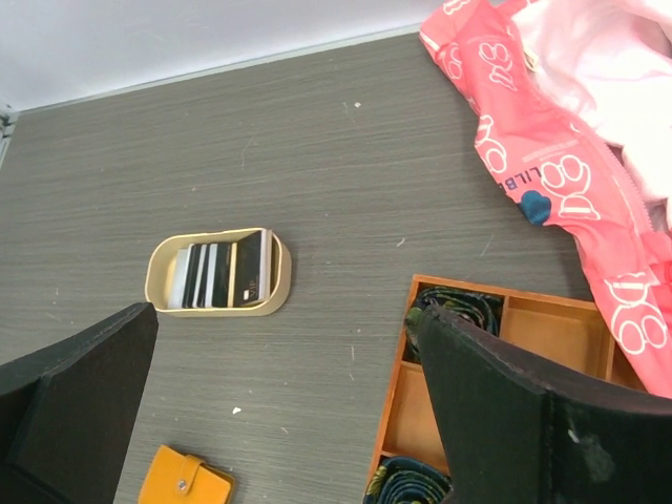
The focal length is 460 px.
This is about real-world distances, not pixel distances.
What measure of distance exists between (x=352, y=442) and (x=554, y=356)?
214 millimetres

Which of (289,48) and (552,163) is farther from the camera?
(289,48)

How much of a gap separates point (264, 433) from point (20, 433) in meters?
0.463

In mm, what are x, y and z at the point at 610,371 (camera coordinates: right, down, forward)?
(223, 97, 389)

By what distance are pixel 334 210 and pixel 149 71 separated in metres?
0.452

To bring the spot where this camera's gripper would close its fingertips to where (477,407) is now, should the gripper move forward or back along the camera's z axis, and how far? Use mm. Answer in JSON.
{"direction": "back", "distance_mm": 43}

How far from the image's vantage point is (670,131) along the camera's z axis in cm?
41.6

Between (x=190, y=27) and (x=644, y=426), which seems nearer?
(x=644, y=426)

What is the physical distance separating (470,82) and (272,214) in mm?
280

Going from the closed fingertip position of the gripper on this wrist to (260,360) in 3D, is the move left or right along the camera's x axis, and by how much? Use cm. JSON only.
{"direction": "left", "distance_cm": 7.2}

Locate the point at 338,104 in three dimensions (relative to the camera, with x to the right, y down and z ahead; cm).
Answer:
(0.2, -20.2, 62.7)

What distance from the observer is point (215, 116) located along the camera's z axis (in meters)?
0.690

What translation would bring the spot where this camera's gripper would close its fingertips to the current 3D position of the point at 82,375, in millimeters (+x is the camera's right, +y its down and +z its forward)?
(-37, 7, -55)

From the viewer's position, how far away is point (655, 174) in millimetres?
410

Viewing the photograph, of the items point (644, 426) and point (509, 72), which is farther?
point (509, 72)

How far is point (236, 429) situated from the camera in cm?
51.0

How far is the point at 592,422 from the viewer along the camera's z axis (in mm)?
67

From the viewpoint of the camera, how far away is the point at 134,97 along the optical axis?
0.765 meters

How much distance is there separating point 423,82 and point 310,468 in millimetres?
484

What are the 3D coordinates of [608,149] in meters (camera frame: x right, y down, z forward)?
(0.241, -0.091, 0.427)

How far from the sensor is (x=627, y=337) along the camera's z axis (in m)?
0.386

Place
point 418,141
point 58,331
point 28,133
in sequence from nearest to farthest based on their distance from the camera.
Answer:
point 418,141, point 58,331, point 28,133

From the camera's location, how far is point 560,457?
0.244 feet

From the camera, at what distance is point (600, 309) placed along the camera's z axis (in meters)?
0.404

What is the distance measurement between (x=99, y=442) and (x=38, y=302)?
700mm

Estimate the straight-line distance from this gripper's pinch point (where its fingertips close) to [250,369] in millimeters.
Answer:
409

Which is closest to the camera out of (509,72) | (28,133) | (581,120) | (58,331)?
(581,120)
